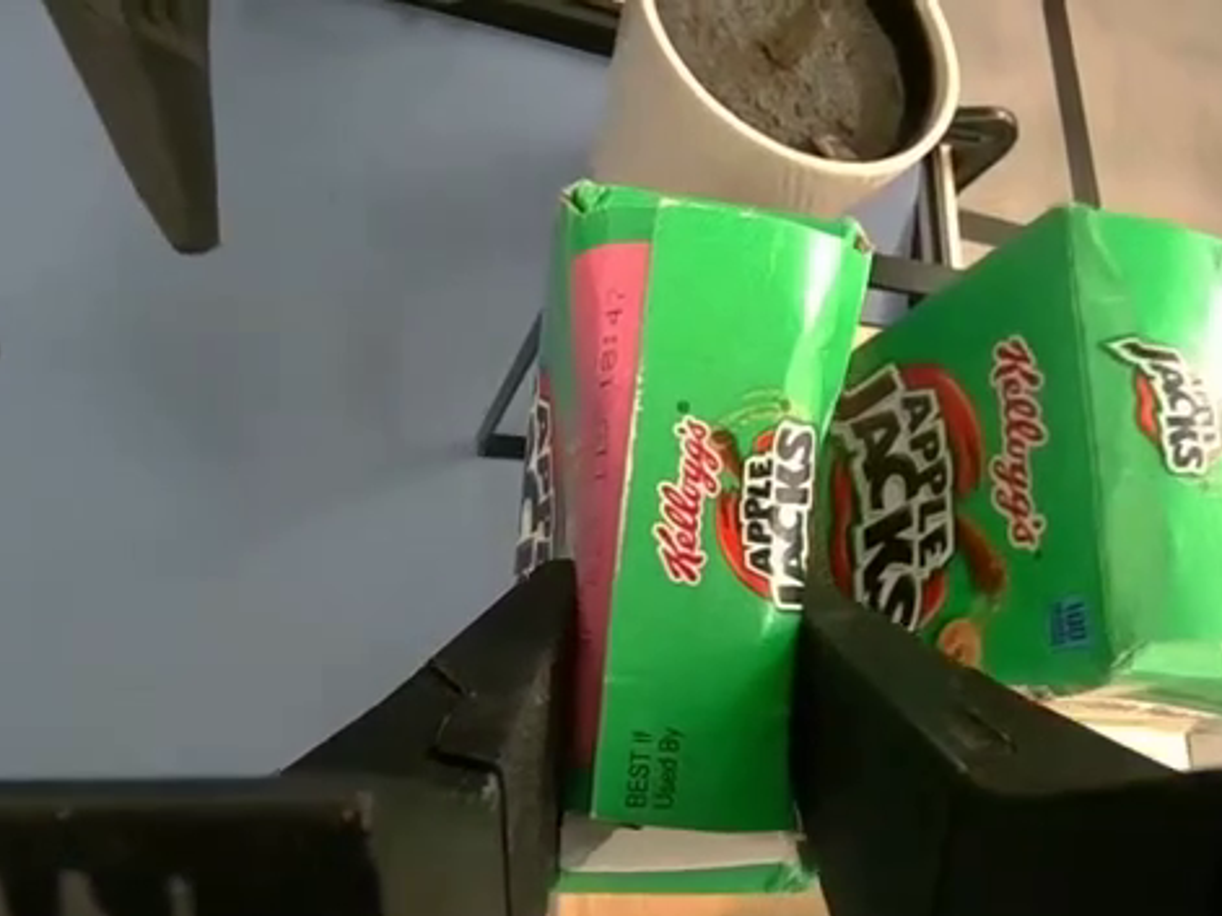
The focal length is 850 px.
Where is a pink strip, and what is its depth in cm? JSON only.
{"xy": [608, 268], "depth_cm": 9.4}
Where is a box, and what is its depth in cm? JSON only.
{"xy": [1070, 522], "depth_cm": 11.8}
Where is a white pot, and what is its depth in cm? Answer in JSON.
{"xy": [678, 146], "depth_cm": 30.2}
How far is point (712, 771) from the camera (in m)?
0.085
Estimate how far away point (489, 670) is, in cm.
7.5
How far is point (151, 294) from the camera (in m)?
0.343
